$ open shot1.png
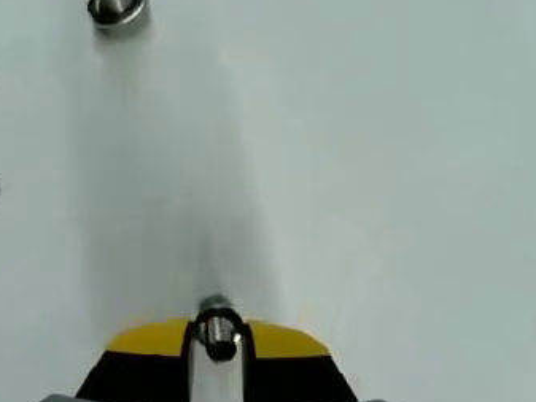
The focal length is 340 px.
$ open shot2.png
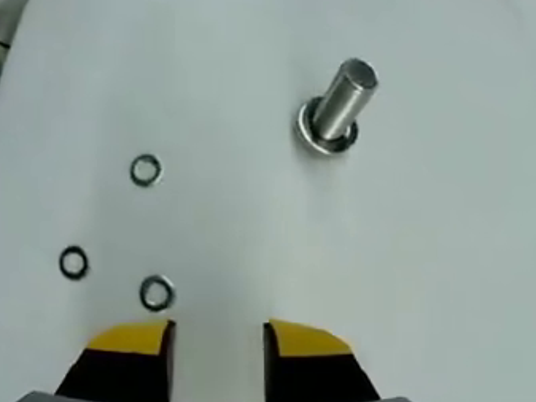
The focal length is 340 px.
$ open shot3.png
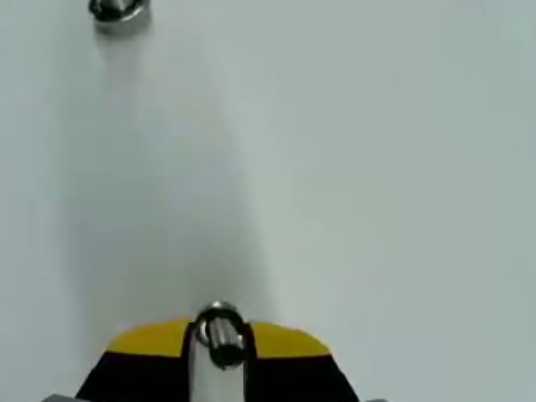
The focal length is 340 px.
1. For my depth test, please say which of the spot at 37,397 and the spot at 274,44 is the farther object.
That would be the spot at 274,44.
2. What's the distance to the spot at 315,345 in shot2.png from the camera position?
It's roughly 9.1 cm from the lens.
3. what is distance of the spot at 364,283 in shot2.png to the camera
18.2 cm, roughly.
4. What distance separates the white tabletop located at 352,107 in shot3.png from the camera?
It's 17.8 cm away.
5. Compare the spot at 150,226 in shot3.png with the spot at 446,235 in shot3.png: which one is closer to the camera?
Should be the spot at 150,226 in shot3.png.
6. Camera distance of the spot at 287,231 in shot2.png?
Depth: 18.2 cm.
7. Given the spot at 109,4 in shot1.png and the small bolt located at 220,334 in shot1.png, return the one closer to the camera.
The small bolt located at 220,334 in shot1.png, by the look of it.
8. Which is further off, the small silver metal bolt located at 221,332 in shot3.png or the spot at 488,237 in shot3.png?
The spot at 488,237 in shot3.png is further.
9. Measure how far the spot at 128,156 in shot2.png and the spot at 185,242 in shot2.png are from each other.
Close to 5.9 cm.
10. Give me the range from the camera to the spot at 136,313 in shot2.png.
Somewhere near 15.8 cm.
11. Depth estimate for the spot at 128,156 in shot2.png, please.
The spot at 128,156 in shot2.png sits about 17.8 cm away.
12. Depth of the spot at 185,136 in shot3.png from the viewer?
Maybe 15.7 cm.
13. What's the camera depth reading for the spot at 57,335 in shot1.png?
About 13.7 cm from the camera.
